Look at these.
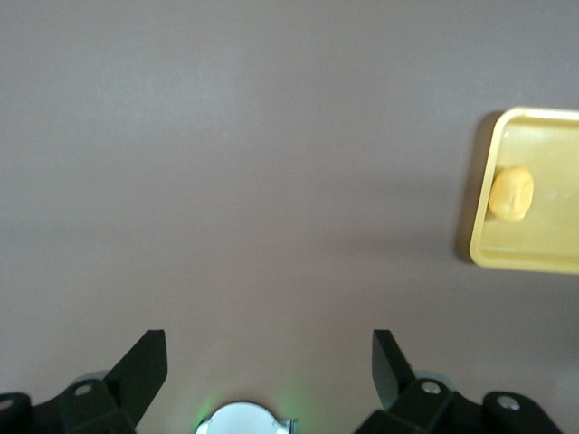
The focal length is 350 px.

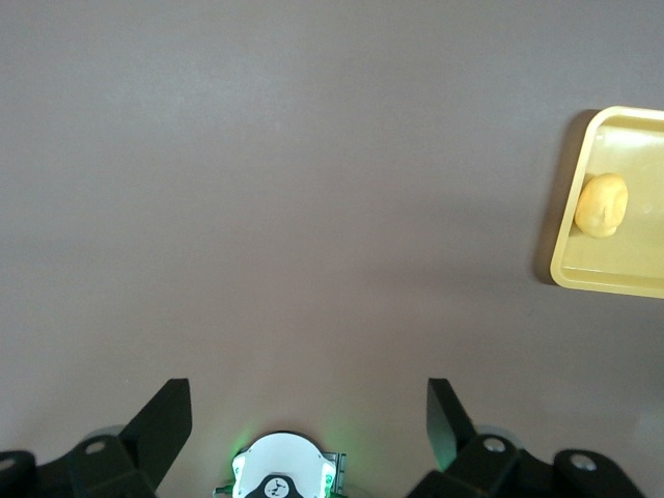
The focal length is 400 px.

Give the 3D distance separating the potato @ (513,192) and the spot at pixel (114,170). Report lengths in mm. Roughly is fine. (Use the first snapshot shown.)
approximately 658 mm

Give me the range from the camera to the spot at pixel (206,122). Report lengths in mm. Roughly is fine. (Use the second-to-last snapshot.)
approximately 575 mm

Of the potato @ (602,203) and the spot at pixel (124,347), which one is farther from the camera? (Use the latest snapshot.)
the spot at pixel (124,347)

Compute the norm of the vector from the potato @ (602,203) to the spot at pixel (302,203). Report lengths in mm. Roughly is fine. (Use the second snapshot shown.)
approximately 425 mm

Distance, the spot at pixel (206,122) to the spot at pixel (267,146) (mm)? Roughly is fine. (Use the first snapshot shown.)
approximately 106 mm

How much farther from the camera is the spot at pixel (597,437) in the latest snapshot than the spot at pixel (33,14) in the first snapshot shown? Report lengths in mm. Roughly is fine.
138 mm

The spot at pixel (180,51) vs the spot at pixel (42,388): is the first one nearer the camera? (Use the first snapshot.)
yes

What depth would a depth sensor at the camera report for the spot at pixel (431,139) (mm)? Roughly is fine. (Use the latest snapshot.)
approximately 576 mm

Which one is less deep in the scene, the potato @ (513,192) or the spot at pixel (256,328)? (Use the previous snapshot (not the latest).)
the potato @ (513,192)

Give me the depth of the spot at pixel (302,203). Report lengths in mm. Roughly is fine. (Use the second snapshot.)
approximately 604 mm

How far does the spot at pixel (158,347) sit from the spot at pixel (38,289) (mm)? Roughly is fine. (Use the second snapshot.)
approximately 215 mm

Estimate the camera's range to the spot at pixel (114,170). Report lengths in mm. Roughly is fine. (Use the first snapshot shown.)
approximately 596 mm

